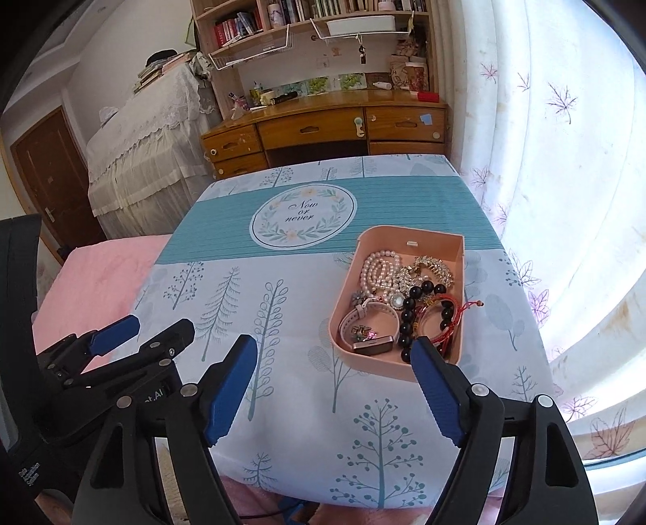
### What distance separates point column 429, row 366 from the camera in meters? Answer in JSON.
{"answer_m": 0.092}

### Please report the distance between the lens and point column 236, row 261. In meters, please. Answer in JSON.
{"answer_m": 0.392}

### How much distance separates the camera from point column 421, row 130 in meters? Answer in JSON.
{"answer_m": 0.863}

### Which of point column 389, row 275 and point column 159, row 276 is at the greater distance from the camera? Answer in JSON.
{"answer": "point column 159, row 276"}

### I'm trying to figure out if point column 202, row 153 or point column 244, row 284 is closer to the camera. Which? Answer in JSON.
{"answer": "point column 244, row 284"}

